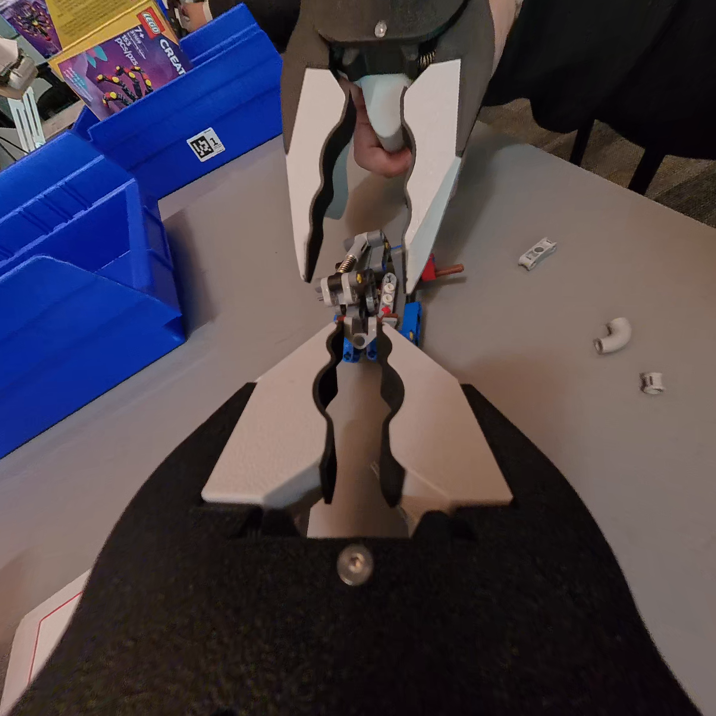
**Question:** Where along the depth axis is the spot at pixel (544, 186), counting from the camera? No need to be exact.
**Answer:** The camera is 21 cm from the spot at pixel (544, 186).

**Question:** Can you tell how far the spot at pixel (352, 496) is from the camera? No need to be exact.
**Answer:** About 15 cm from the camera.

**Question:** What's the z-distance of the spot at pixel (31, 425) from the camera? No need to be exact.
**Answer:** It's 23 cm away.

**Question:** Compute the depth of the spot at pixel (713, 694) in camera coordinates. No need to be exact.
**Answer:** Depth: 9 cm.

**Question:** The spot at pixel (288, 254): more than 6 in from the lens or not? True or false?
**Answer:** True.

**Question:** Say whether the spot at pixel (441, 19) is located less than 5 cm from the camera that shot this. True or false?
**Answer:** False.

